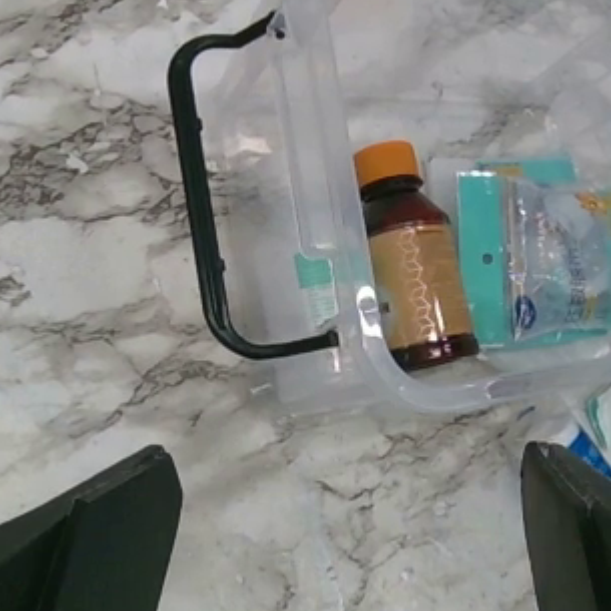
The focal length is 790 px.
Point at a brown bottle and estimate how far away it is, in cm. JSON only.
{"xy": [411, 241], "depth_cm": 32.8}
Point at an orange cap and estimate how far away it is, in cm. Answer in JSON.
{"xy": [385, 161], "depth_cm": 33.9}
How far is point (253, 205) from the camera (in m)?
0.345
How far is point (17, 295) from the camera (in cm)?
29.5
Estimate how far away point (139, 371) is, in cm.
31.2
